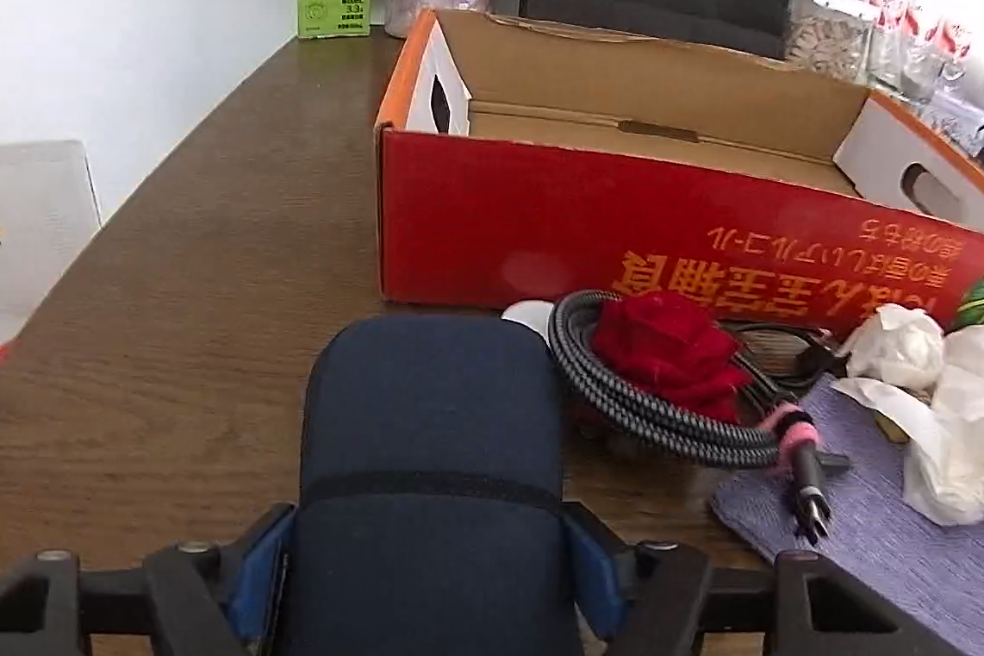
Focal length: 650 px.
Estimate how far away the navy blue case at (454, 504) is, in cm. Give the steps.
Actual span ≈ 5.8 cm
Opposite edges: (299, 504), (558, 504)
Span in the image = 558 − 299 = 259 px
Distance from the camera = focal length × actual span / span in the image = 650 × 5.8 / 259 = 14.6 cm
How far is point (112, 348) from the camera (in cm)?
22.8
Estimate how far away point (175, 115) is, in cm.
75.3
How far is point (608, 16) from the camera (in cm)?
53.1
